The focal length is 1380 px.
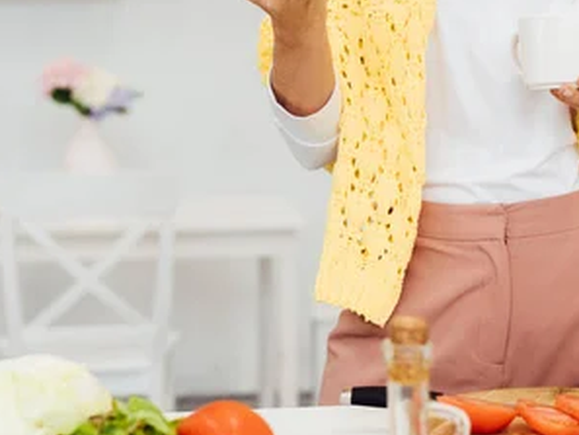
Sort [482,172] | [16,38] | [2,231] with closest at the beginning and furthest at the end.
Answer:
[482,172] < [2,231] < [16,38]

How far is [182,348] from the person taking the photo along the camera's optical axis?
13.0ft

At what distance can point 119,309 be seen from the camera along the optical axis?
122 inches

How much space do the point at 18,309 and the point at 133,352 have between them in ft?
0.88

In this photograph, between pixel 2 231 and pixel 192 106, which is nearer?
pixel 2 231

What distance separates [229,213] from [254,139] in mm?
492

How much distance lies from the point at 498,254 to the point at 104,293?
5.87 ft

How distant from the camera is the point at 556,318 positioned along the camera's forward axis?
1467 millimetres

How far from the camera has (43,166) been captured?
386 cm

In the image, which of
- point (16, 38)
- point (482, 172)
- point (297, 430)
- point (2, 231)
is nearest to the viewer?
point (297, 430)

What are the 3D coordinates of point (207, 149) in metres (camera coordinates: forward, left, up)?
(3.90, 0.23, 0.19)

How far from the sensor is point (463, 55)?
151cm

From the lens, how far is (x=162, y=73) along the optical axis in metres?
3.86

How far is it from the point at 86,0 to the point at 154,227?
96 centimetres

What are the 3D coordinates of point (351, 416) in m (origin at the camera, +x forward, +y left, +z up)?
(1.29, -0.06, -0.19)

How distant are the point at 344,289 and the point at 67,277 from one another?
2519mm

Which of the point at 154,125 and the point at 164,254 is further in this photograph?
the point at 154,125

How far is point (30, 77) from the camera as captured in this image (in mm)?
3817

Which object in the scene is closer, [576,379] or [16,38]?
[576,379]

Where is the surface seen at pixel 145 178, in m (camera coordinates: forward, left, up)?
(3.02, 0.31, 0.09)

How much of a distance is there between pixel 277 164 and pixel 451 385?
2.48 m

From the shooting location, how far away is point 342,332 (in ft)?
4.96

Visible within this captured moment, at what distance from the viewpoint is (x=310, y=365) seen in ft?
12.5
